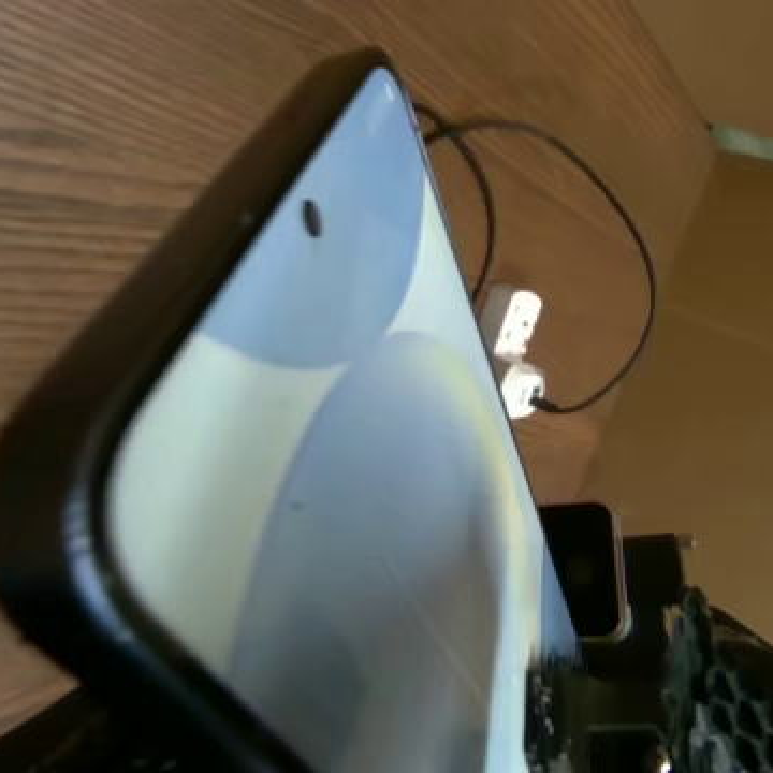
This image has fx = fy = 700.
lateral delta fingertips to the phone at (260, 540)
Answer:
left by 16 mm
